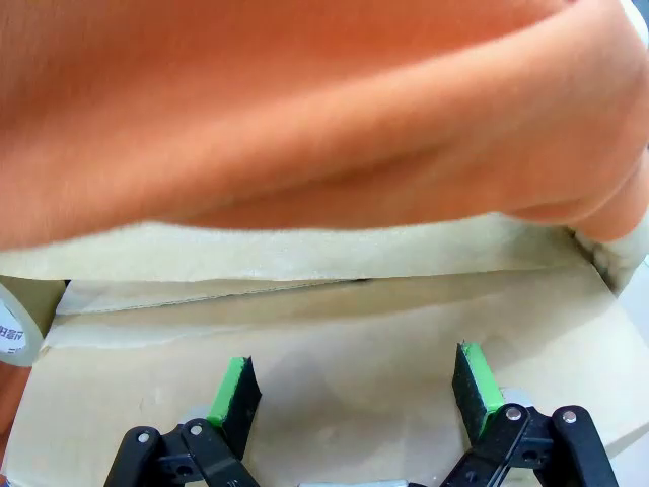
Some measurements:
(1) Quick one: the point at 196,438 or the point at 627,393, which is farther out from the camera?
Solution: The point at 627,393
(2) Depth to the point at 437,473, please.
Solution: 19.2 centimetres
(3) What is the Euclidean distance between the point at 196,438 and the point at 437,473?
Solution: 15.9 centimetres
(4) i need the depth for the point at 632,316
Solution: 25.4 centimetres
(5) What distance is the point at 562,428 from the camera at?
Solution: 9.1 centimetres
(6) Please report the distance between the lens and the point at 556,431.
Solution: 9.3 centimetres
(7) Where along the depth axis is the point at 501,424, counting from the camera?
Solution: 10.2 centimetres
